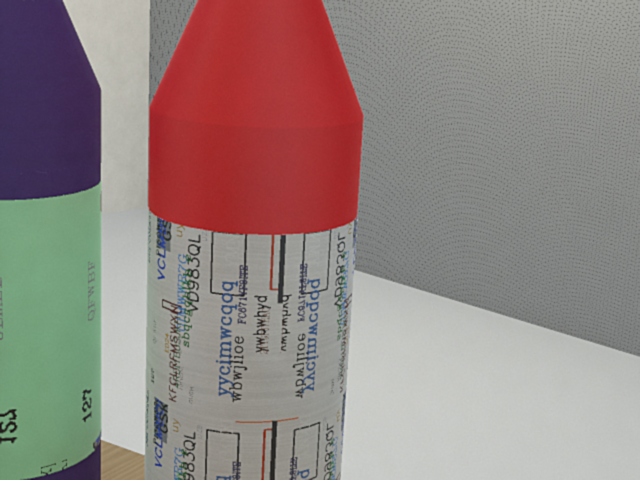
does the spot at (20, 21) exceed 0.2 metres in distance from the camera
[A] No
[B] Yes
B
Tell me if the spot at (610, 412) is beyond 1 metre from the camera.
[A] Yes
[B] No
A
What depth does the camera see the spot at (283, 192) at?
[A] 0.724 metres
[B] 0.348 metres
B
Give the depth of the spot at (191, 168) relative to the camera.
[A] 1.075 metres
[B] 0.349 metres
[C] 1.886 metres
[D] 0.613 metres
B
